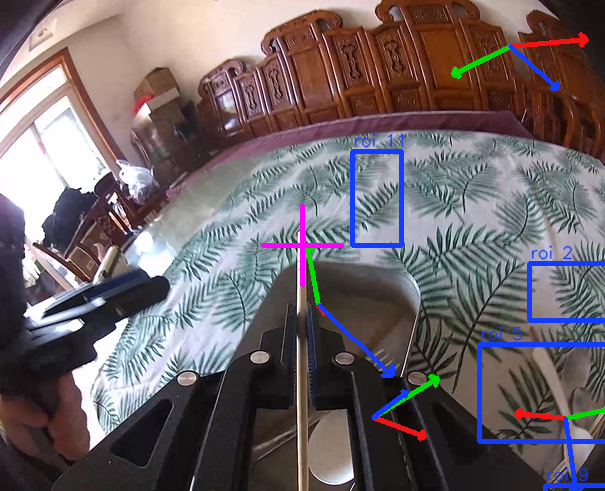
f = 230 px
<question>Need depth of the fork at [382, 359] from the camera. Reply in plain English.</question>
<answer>The picture puts the fork at [382, 359] at a depth of 16.9 centimeters.</answer>
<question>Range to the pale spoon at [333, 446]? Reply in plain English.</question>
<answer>Seen from the camera, the pale spoon at [333, 446] lies at a depth of 12.5 centimeters.</answer>
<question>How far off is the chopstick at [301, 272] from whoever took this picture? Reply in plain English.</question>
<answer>The chopstick at [301, 272] has a depth from the camera of 13.5 centimeters.</answer>
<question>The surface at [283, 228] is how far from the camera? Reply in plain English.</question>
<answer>From where the picture was taken, the surface at [283, 228] is about 35.1 centimeters away.</answer>
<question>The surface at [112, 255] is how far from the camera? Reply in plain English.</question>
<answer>The camera sees the surface at [112, 255] at a depth of 48.5 centimeters.</answer>
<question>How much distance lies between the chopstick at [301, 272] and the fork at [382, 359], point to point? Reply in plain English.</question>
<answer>Between the chopstick at [301, 272] and the fork at [382, 359], the distance is 10.6 centimeters.</answer>
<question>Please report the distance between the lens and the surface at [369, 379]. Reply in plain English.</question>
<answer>The estimated depth of the surface at [369, 379] from the camera is 6.8 centimeters.</answer>
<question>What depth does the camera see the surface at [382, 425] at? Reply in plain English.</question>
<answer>The distance from the camera to the surface at [382, 425] comes out to 4.8 centimeters.</answer>
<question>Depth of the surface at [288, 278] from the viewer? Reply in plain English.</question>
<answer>Relative to the camera, the surface at [288, 278] sits at a depth of 20.8 centimeters.</answer>
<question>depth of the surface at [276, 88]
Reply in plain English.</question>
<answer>Relative to the camera, the surface at [276, 88] sits at a depth of 112.7 centimeters.</answer>
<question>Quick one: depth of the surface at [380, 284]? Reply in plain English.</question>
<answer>The surface at [380, 284] is at a depth of 17.6 centimeters.</answer>
